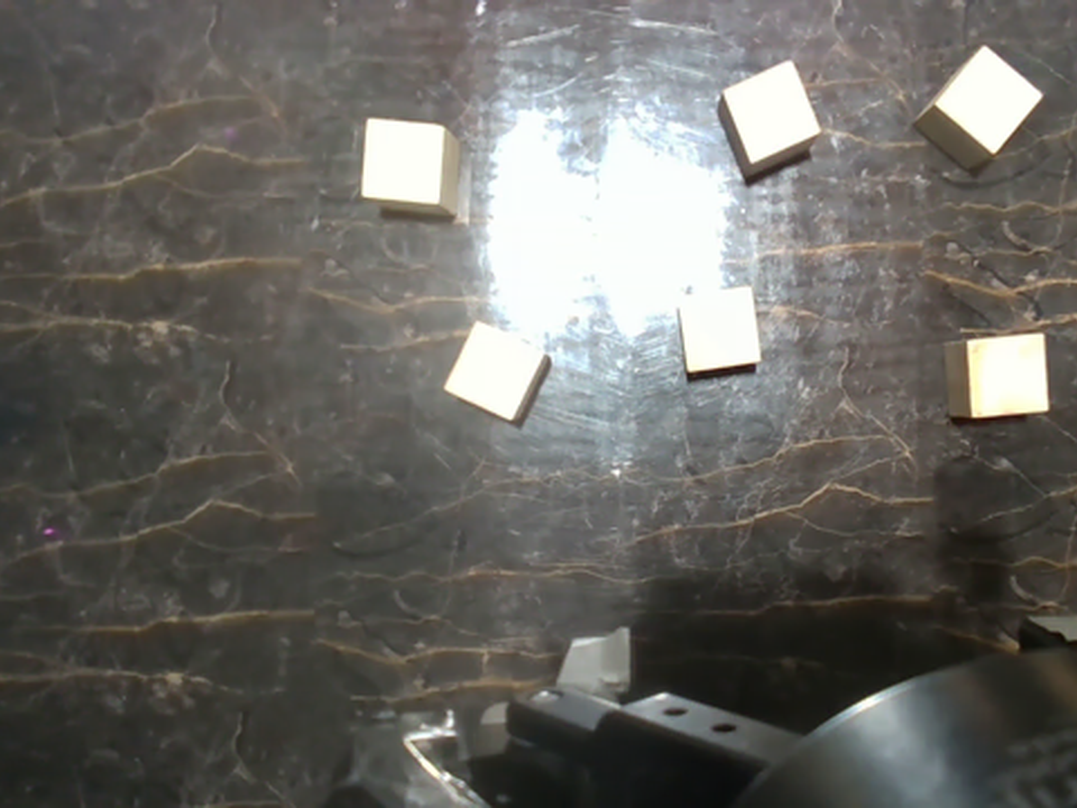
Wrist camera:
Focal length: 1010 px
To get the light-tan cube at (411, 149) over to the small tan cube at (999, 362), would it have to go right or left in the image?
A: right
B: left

A

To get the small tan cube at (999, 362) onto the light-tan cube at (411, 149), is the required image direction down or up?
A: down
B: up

B

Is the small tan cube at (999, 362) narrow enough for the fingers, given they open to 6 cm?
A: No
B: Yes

B

